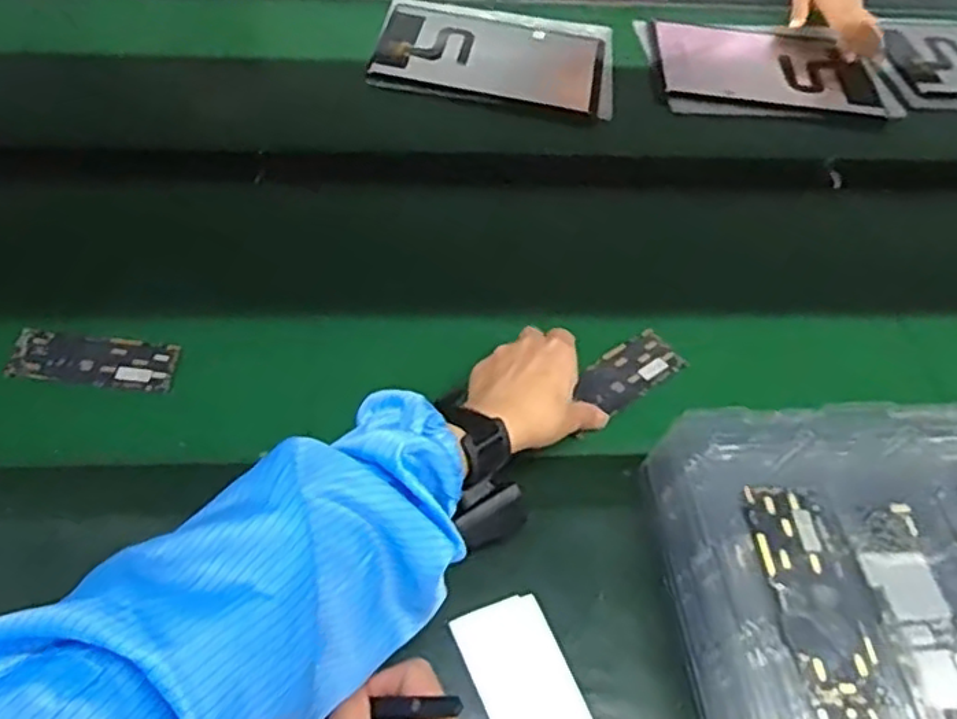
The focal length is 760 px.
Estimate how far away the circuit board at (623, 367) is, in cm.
60.2
